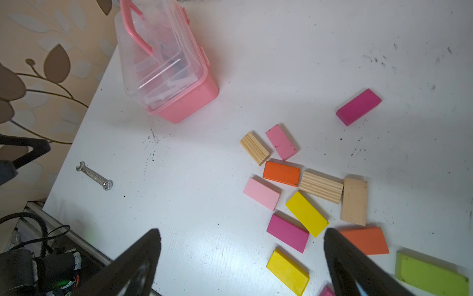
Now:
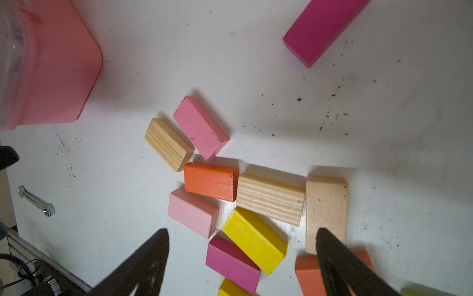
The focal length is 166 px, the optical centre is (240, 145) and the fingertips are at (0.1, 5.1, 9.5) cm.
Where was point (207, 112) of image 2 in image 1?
[286, 135]
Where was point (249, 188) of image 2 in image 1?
[309, 178]
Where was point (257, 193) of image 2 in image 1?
[314, 182]
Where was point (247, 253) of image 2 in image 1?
[300, 221]
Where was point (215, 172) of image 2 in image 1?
[287, 167]
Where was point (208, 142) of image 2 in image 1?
[286, 150]
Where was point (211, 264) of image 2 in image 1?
[271, 229]
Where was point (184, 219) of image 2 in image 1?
[257, 196]
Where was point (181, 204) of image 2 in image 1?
[258, 185]
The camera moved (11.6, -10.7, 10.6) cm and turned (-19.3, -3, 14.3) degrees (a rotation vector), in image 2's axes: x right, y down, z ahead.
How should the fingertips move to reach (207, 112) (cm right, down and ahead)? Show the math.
Same point in image 1: (286, 135)
Lens distortion: small
Without the rotation = (286, 135) rotated by (19.3, 3, -14.3) degrees = (289, 61)
Disparity in x = 289 - 207 = 82 px
Pixels from centre = 289 - 240 = 49 px
Depth = (focal length · move right - pixels from centre · move ahead) / disparity = (166 · 11.6 - 49 · 10.6) / 82 = (1925.6 - 519.4) / 82 = 1406.2 / 82 = 17.1 cm
Right of the camera ≈ -3.4 cm
Down from the camera ≈ -3.2 cm
Offset = (right, down, depth) - fingertips = (-3.4, -3.2, 17.1) - (0.1, 5.1, 9.5) = (-3.5, -8.3, 7.6) cm
Between the fingers? no
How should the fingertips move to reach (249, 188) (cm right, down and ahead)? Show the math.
Same point in image 1: (309, 178)
Lens distortion: small
Without the rotation = (309, 178) rotated by (19.3, 3, -14.3) degrees = (319, 102)
Disparity in y = 102 - 188 = -86 px
Pixels from centre = 102 - 145 = -43 px
Depth = (focal length · move down - pixels from centre · move ahead) / disparity = (166 · (-10.7) - (-43) · 10.6) / (-86) = (-1776.2 - (-455.8)) / (-86) = -1320.4 / (-86) = 15.4 cm
Right of the camera ≈ 0.9 cm
Down from the camera ≈ 3.7 cm
Offset = (right, down, depth) - fingertips = (0.9, 3.7, 15.4) - (0.1, 5.1, 9.5) = (0.8, -1.4, 5.9) cm
Between the fingers? no
